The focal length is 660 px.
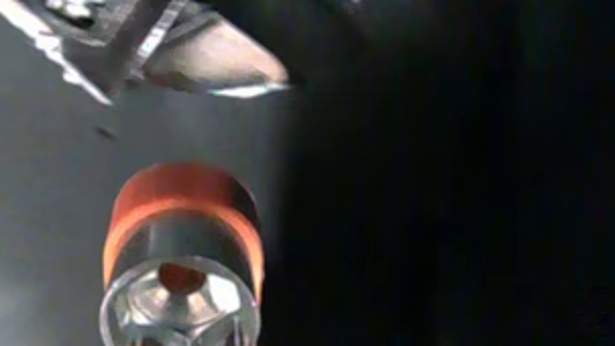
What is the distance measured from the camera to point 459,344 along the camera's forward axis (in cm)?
13.0

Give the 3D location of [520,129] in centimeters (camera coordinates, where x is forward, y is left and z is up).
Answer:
(11.8, -3.4, 0.7)

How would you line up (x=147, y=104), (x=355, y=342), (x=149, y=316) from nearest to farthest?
(x=149, y=316)
(x=147, y=104)
(x=355, y=342)

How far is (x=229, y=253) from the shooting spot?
0.07 m

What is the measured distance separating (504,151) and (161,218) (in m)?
0.07

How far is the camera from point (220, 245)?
2.79 inches

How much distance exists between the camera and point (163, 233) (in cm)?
7.0

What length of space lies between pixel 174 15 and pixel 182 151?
0.02 m

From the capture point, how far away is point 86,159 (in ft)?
0.34

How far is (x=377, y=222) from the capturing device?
12.0cm

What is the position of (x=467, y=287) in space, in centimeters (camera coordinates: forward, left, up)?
(12.8, -2.8, -2.1)

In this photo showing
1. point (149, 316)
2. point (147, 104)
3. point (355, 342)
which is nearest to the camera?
point (149, 316)

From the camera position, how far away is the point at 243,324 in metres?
0.07

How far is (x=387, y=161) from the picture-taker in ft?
0.38

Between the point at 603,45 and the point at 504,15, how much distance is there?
0.02 m

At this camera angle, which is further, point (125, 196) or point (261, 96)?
point (261, 96)

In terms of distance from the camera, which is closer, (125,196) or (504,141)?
(125,196)

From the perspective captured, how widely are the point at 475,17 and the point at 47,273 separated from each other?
3.25 inches

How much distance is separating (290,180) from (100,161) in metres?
0.03

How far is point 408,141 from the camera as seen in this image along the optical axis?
4.58 inches

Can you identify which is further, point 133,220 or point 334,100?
point 334,100

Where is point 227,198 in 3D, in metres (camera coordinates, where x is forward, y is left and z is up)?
(0.076, 0.009, -0.003)
